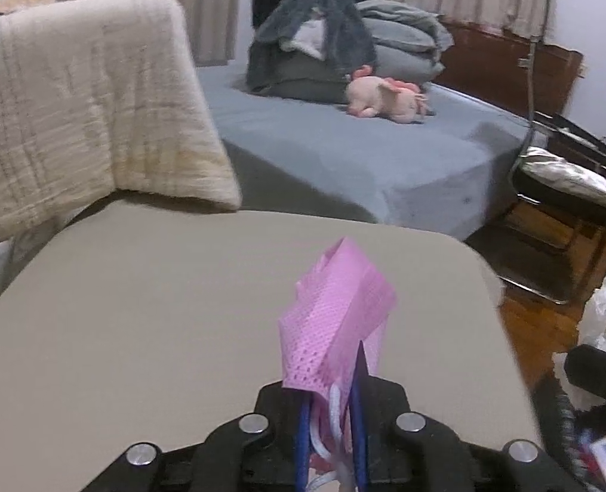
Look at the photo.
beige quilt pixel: column 79, row 102
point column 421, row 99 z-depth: 1208 mm
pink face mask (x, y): column 335, row 317
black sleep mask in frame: No
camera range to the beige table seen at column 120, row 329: 312 mm
